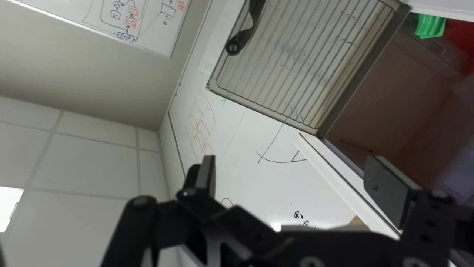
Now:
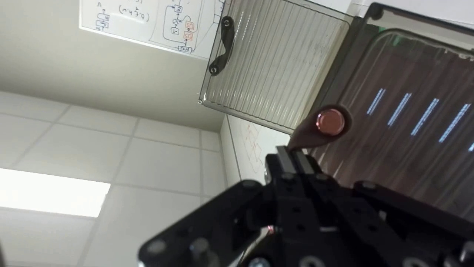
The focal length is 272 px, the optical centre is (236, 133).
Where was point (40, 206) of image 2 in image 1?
out of view
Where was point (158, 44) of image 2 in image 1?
[93, 27]
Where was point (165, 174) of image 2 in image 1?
[96, 177]
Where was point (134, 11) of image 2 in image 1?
out of view
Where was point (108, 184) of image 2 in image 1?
[20, 190]
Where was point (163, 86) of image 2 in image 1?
[96, 76]
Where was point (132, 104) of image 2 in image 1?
[54, 94]
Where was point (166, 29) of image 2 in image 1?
[105, 11]
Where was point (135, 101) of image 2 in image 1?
[58, 91]
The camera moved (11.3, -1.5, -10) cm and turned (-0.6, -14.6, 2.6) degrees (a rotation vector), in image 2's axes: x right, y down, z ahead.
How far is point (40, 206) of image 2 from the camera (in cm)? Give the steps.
In image 1: out of view, so can't triangulate
Depth ≈ 157.4 cm
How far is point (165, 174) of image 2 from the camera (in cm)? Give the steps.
In image 1: (96, 177)
Lens distortion: small
Without the rotation = (96, 177) rotated by (0.6, 14.6, -2.6) degrees = (177, 175)
Shift in x = 177 − 165 = 12 px
Pixels from centre = 177 − 236 = -59 px
Depth = (focal length × move right − pixels from centre × move ahead) / shift = (272 × 11.3 − (-59) × (-10)) / 12 = (3073.6 − 590) / 12 = 2483.6 / 12 = 207.0 cm
